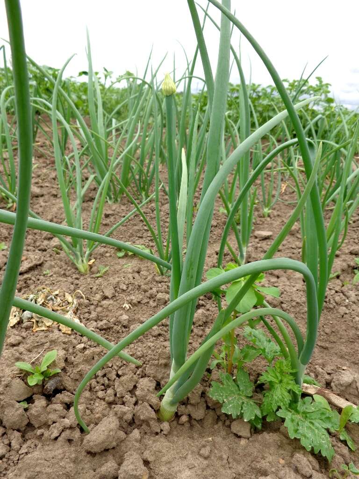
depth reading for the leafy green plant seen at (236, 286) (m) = 0.47
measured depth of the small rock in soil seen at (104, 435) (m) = 0.46
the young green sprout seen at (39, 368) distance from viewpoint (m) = 0.52
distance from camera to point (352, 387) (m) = 0.54
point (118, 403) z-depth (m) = 0.51
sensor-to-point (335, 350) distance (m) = 0.61
